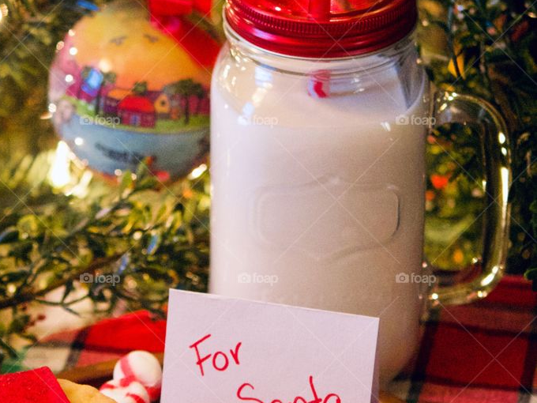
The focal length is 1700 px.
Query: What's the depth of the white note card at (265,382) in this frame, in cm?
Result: That's 62.6 cm.
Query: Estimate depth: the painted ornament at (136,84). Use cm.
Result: I'd say 72.4 cm.
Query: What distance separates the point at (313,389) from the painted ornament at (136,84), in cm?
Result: Around 17.2 cm, point to point.
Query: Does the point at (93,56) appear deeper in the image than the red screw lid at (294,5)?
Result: Yes.
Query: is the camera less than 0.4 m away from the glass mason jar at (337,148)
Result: No.
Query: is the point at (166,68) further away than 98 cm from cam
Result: No.
